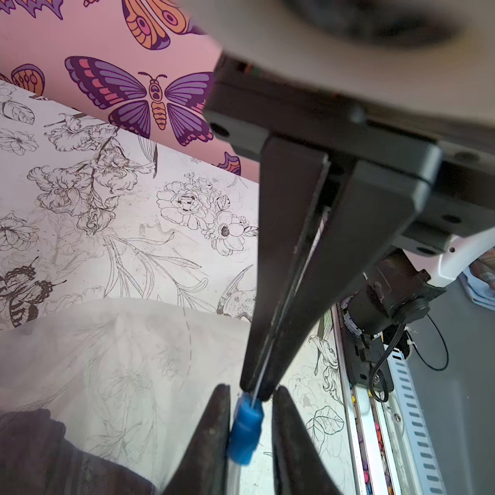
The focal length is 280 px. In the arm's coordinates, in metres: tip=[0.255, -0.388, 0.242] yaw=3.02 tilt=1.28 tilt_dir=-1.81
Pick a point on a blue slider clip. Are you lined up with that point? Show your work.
Blue slider clip: at (245, 424)
Where the gripper would land if lowered vertically: (256, 398)
Error right in the image ≈ -0.004 m
Error up in the image ≈ -0.008 m
Image right, in the arm's axes = (cos(yaw), sin(yaw)) = (cos(3.02), sin(3.02)) = (-0.993, 0.121)
Image up, in the arm's axes = (-sin(yaw), cos(yaw)) = (-0.121, -0.993)
Move = error right · image right + error up · image up = -0.004 · (-0.993, 0.121) + (-0.008) · (-0.121, -0.993) = (0.005, 0.007) m
New position = tip + move = (0.255, -0.388) + (0.005, 0.007) = (0.260, -0.381) m
Distance to move = √(0.005² + 0.007²) = 0.009 m
Lined up (within 0.02 m)? 0.009 < 0.02, so yes
